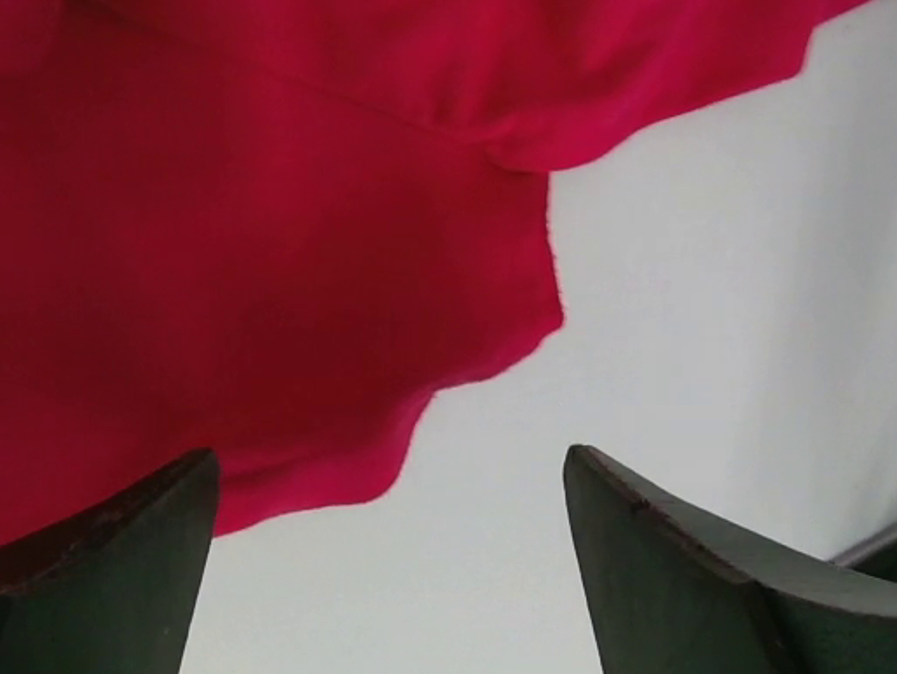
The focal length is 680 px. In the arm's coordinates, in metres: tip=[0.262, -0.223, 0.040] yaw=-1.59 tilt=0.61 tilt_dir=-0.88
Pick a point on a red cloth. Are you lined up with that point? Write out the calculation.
Red cloth: pixel (164, 206)
Going straight down, the gripper lands at: (364, 437)
Offset right in the picture ~ -0.035 m
Offset up in the picture ~ 0.055 m
Picture right, in the arm's axes = (cos(yaw), sin(yaw)) = (cos(-1.59), sin(-1.59)) = (-0.019, -1.000)
Picture up, in the arm's axes = (-sin(yaw), cos(yaw)) = (1.000, -0.019)
Move = offset right * picture right + offset up * picture up = -0.035 * (-0.019, -1.000) + 0.055 * (1.000, -0.019) = (0.056, 0.034) m
Target = tip + move = (0.262, -0.223) + (0.056, 0.034) = (0.318, -0.189) m
Distance to move = sqrt(0.056**2 + 0.034**2) = 0.066 m
Lined up (within 0.02 m)? 0.066 >= 0.02, so no
